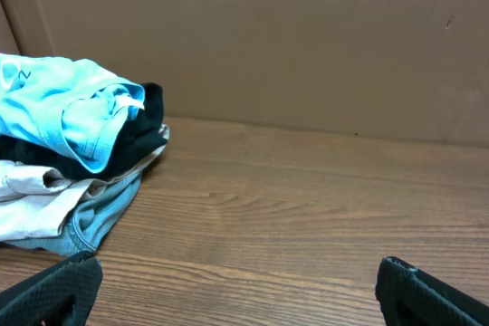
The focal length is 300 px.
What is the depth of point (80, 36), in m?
0.56
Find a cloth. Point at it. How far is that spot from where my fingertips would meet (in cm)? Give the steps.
Where the fingertips would meet: pixel (236, 267), depth ≈ 9.5 cm
Cloth: pixel (96, 214), depth ≈ 31.7 cm
Forward = object depth − fingertip depth = 31.7 − 9.5 = 22.2 cm
Right of the fingertips ≈ -15.4 cm
Down from the fingertips ≈ 2.1 cm
Total distance = √(forward² + right² + down²) = √(22.2² + (-15.4)² + 2.1²) = 27.1 cm
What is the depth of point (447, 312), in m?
0.07
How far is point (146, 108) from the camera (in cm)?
42.1
